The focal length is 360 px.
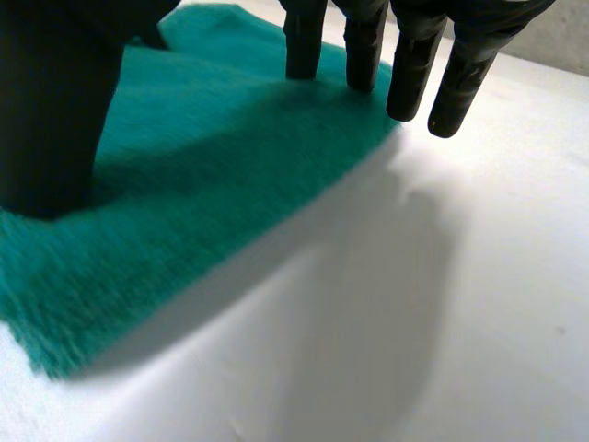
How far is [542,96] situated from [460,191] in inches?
9.31

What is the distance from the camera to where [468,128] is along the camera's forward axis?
26.5cm

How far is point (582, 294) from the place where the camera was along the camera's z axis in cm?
15.1

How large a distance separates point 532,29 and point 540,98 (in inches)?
9.19

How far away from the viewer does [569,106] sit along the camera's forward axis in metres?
0.334

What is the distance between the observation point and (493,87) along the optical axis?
0.353 m

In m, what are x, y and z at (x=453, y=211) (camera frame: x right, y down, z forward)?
(0.083, -0.003, 0.186)

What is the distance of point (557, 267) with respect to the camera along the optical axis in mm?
161

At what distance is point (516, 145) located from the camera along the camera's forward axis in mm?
250

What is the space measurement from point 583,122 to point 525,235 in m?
0.201

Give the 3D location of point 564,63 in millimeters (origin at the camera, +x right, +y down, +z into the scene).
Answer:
(375, -212, 492)

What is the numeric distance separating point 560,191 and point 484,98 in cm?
14.6

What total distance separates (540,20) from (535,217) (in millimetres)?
459

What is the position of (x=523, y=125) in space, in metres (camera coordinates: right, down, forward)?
(0.181, -0.072, 0.281)

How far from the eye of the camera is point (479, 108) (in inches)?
11.87

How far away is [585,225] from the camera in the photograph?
18.7 cm

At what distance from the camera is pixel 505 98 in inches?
13.02
